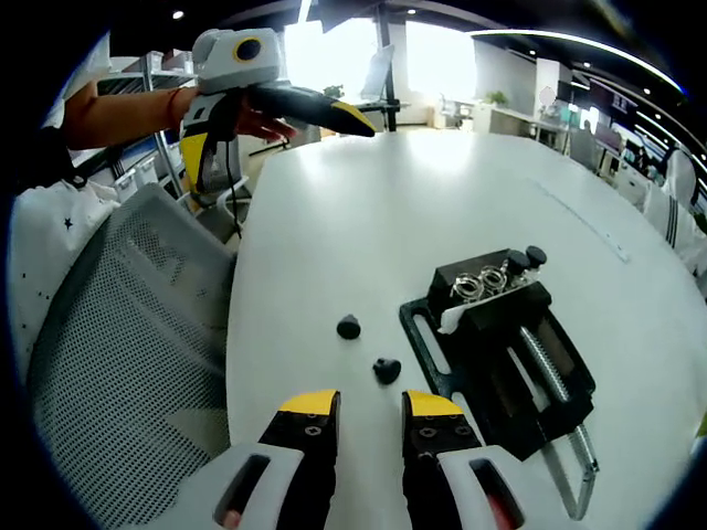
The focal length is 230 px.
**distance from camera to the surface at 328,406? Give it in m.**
approximately 0.089 m

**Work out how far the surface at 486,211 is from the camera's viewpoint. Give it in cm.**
approximately 29.5 cm

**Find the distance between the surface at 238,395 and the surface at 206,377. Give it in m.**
approximately 0.050 m

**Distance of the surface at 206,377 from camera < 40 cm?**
yes

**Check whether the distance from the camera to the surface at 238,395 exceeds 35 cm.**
no

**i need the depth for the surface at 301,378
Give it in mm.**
approximately 159 mm

